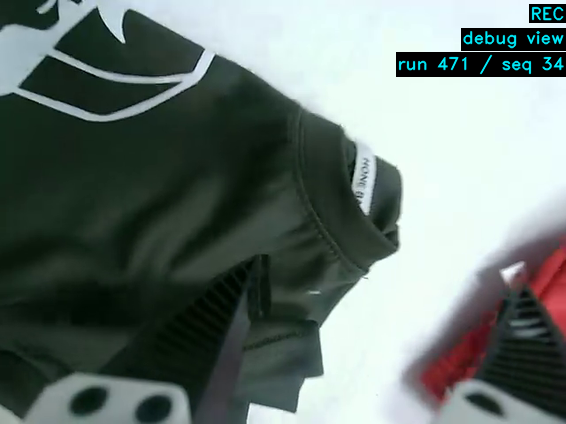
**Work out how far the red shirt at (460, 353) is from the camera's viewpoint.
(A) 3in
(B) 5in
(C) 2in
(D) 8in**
D

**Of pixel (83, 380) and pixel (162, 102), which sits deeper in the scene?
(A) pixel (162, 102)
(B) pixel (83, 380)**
A

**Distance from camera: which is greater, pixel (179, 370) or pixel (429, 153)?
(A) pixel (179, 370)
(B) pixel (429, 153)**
B

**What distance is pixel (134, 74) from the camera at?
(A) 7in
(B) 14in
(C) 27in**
A

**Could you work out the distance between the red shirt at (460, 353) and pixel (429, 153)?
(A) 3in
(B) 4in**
B

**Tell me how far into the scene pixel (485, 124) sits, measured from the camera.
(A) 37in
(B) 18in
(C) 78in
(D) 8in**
D

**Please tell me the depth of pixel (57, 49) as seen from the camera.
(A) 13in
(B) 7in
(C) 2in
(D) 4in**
B

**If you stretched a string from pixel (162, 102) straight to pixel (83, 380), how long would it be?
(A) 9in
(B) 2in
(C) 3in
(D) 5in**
D

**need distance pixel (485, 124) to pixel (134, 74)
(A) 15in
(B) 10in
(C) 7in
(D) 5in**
C

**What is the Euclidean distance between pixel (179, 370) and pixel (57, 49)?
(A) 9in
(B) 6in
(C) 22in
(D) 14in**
B

